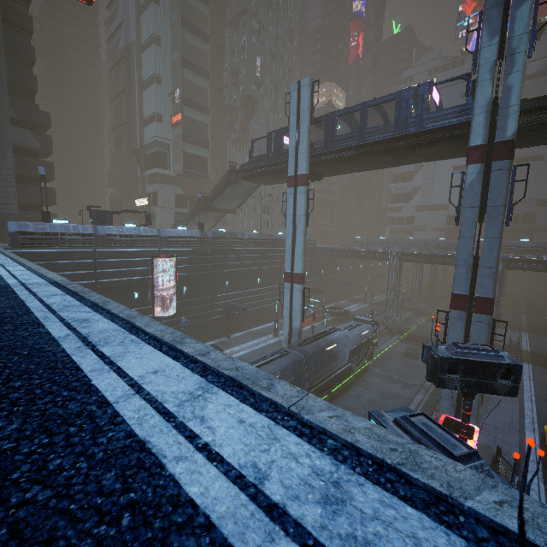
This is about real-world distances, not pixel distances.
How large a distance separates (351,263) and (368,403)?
4234cm

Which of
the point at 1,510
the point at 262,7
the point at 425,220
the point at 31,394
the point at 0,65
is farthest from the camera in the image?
the point at 425,220

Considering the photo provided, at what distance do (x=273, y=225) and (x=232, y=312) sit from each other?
33.6 metres

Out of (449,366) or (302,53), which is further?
(302,53)

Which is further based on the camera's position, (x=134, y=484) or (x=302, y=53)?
(x=302, y=53)

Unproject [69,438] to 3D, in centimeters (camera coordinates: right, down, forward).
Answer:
(-122, 99, 164)

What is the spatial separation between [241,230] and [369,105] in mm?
47319

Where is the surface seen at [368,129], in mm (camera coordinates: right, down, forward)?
(7557, -11420, 21688)

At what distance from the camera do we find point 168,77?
4697 cm

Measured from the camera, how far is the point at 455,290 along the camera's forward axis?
17.6 metres

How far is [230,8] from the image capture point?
58.9m

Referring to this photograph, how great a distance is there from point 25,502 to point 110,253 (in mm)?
28087

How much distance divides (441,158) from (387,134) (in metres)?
5.29

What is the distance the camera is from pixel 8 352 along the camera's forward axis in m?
2.78

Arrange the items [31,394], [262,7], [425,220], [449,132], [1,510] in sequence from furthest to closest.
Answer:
[425,220] > [262,7] > [449,132] > [31,394] > [1,510]

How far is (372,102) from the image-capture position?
21.3 meters

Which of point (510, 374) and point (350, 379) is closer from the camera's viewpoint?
point (510, 374)

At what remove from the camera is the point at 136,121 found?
50.8 metres

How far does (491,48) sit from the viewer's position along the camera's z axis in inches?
611

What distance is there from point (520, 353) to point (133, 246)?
47.2 m

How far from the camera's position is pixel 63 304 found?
4695mm

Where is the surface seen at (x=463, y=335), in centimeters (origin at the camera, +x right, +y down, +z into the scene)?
(1222, 398, 1758)

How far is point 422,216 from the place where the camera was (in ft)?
256
